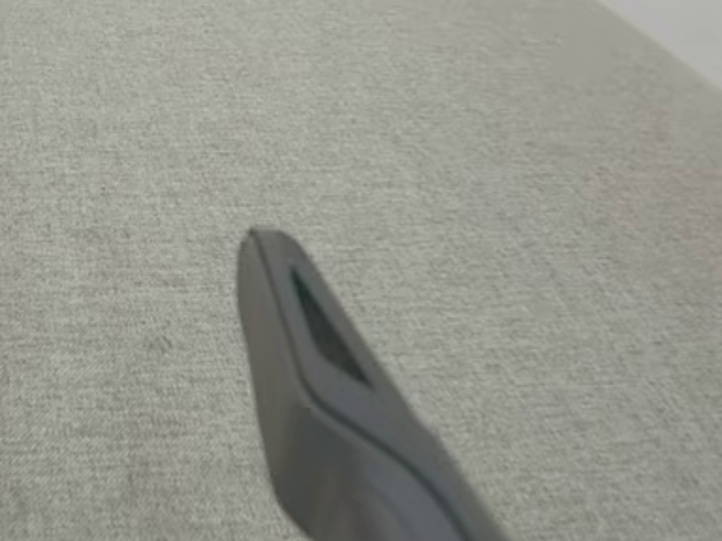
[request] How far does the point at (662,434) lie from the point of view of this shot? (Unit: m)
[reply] About 0.256 m from the camera.
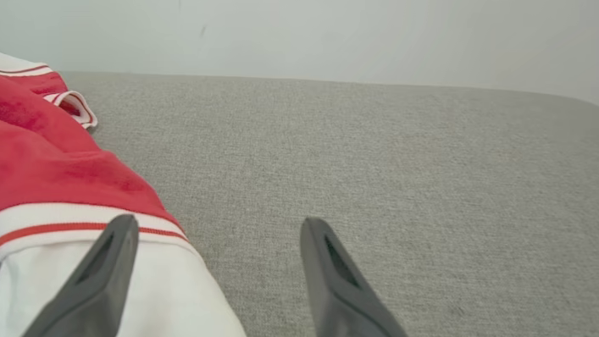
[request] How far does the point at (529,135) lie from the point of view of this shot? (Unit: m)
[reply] About 0.364 m from the camera.
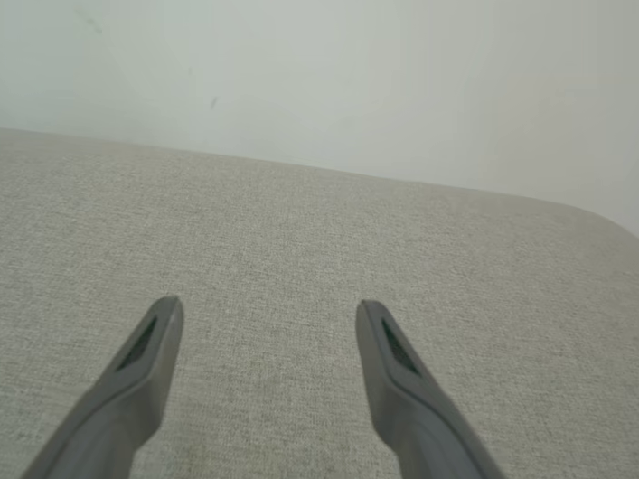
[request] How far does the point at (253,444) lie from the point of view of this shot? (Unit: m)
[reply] About 0.168 m from the camera.
